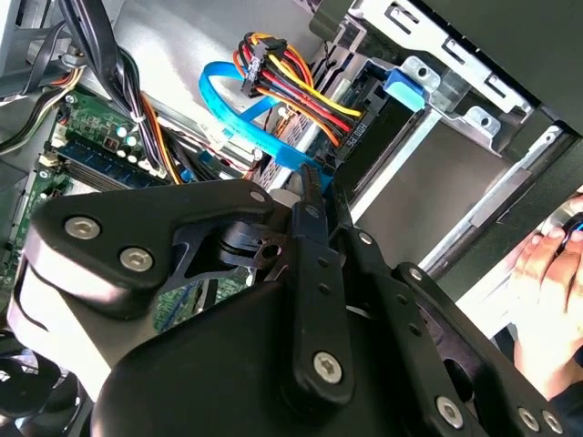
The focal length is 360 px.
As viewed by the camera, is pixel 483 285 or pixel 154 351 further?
pixel 483 285

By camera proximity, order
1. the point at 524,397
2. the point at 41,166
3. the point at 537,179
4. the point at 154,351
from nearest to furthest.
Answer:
the point at 154,351, the point at 524,397, the point at 537,179, the point at 41,166

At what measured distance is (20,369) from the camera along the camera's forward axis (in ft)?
1.00

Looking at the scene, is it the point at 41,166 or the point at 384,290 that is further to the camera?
the point at 41,166

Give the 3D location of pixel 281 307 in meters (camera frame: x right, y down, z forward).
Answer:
(-0.002, 0.021, 0.085)

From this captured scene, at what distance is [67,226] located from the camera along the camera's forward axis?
0.07 meters

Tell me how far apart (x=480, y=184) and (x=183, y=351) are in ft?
0.57

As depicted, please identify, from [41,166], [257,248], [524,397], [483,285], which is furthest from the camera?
[483,285]

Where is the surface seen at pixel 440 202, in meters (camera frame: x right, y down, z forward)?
(0.090, -0.008, 0.217)

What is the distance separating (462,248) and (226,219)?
11.6 cm

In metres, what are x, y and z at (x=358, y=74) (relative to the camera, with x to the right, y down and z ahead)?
(0.029, -0.059, 0.151)

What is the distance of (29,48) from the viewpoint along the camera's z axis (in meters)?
0.20

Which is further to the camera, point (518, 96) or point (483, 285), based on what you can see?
point (483, 285)

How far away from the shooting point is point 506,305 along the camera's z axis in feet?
1.38

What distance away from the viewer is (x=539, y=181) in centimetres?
14.8

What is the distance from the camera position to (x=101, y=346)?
0.212ft

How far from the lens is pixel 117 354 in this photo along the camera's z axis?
0.07 metres

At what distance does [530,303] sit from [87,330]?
42.0cm

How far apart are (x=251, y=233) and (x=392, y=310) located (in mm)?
47

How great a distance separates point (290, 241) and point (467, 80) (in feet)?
0.30

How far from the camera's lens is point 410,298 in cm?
9.8

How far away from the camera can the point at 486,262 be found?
0.17m

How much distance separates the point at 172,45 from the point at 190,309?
0.22m
